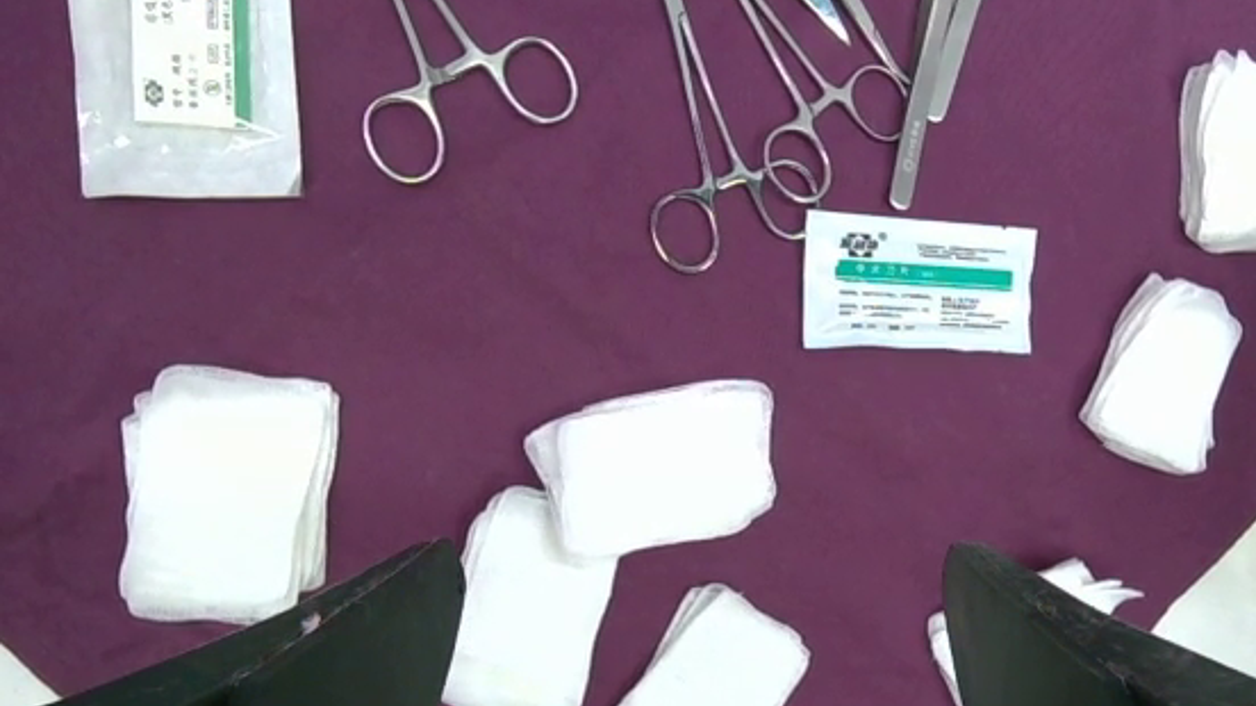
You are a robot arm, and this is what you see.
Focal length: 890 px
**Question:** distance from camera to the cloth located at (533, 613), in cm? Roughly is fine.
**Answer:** 30 centimeters

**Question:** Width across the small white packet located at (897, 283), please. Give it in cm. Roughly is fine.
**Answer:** 5 centimeters

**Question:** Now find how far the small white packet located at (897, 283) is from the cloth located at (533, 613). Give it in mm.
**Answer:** 175 millimeters

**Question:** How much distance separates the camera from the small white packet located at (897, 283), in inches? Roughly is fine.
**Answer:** 13 inches

